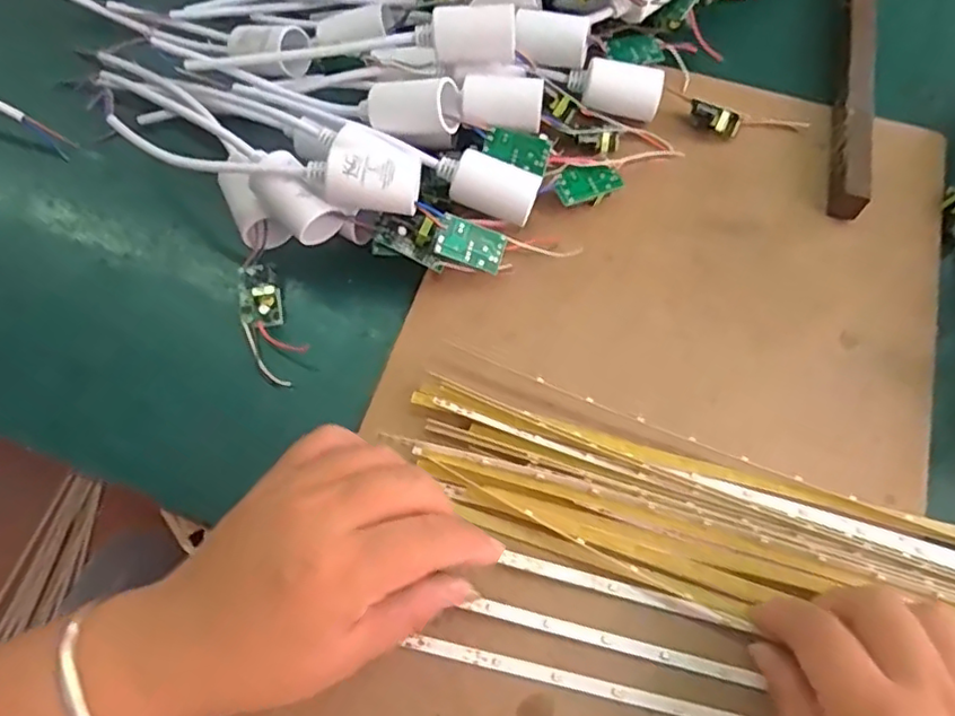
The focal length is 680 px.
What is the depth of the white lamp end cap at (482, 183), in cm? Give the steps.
Endpoints: (437, 165), (533, 204)
Physical size ≈ 5.4 cm
Size in pixels = √((533 - 437)² + (204 - 165)²) = 104 px
Depth = focal length × physical size / size in pixels = 680 × 5.4 / 104 = 35.3 cm
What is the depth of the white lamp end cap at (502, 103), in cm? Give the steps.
Endpoints: (461, 98), (542, 106)
Physical size ≈ 4.4 cm
Size in pixels = √((542 - 461)² + (106 - 98)²) = 81 px
Depth = focal length × physical size / size in pixels = 680 × 4.4 / 81 = 36.9 cm
